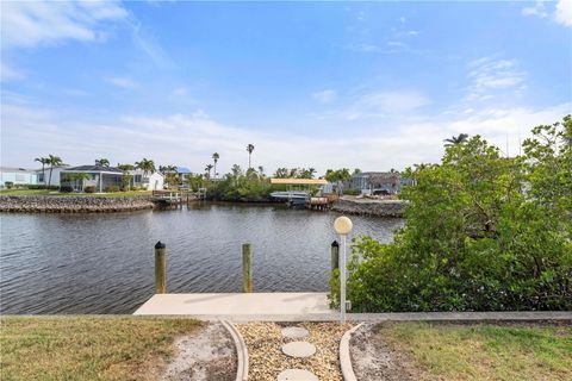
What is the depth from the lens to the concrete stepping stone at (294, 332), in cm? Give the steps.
Edges: (281, 332), (308, 332)
Actual size across the line of sight ≈ 38.7 cm
Size in the image = 308 - 281 = 27 px
Focal length ≈ 300 px
Depth = focal length * actual size / size in the image = 300 * 38.7 / 27 = 430.0 cm
